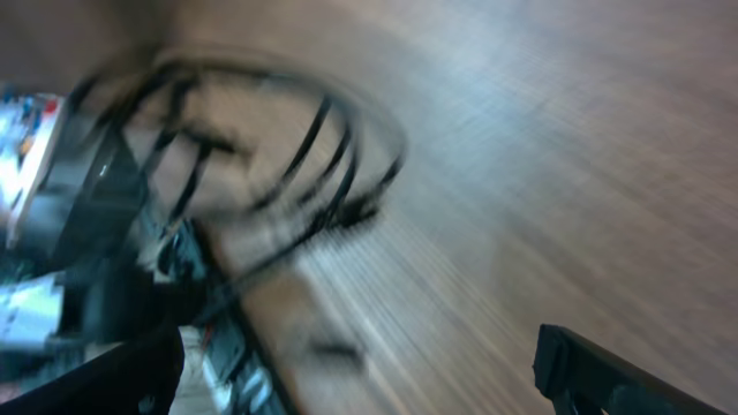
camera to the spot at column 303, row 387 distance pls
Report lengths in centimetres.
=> 38.1 centimetres
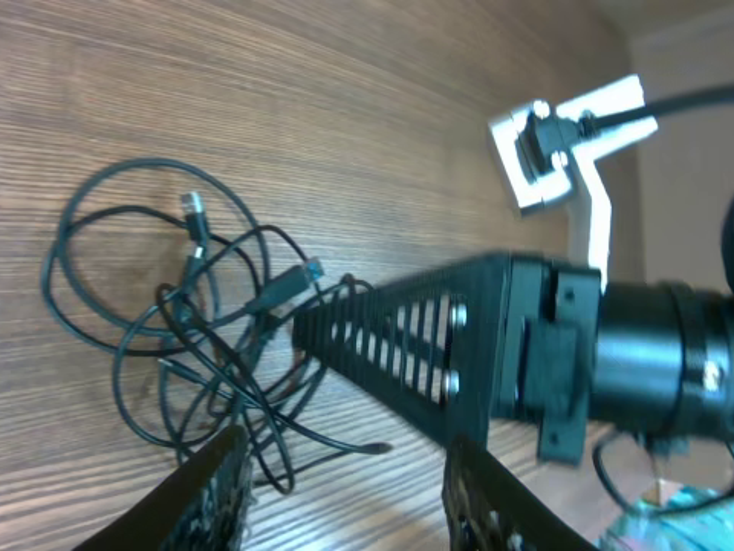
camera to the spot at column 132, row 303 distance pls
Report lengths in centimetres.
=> 27.7 centimetres
